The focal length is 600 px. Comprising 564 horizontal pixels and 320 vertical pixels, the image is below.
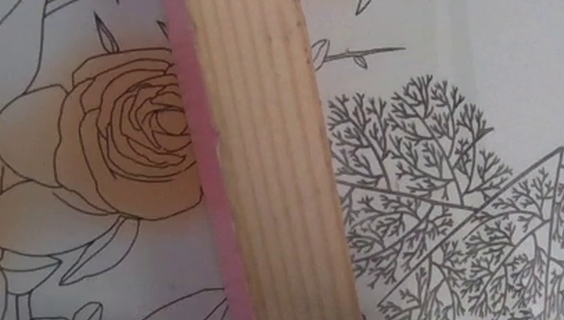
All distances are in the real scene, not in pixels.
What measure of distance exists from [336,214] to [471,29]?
48 mm

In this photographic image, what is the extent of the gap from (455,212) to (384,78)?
0.03 metres

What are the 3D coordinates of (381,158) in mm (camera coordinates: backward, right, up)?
(-105, 18, 0)

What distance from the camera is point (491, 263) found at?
0.11 m

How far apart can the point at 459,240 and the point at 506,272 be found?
0.043 feet

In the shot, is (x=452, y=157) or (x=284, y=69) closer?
(x=284, y=69)

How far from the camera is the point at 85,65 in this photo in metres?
0.09

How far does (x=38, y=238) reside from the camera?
90mm

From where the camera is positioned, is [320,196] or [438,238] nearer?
[320,196]

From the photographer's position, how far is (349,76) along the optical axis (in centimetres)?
10.3

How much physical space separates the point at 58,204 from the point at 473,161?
0.07 metres

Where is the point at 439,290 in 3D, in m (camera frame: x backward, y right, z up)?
(-0.109, 0.030, -0.024)

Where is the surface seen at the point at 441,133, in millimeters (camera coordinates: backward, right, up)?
(-108, 29, 5)

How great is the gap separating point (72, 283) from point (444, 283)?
0.210 ft

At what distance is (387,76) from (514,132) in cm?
2.9

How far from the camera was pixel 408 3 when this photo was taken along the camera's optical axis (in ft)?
0.35

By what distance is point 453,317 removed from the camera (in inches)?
4.33

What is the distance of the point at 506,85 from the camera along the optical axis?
0.368ft

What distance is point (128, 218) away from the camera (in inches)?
3.67

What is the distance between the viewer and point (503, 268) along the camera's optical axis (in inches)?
4.45

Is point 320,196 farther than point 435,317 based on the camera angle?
No
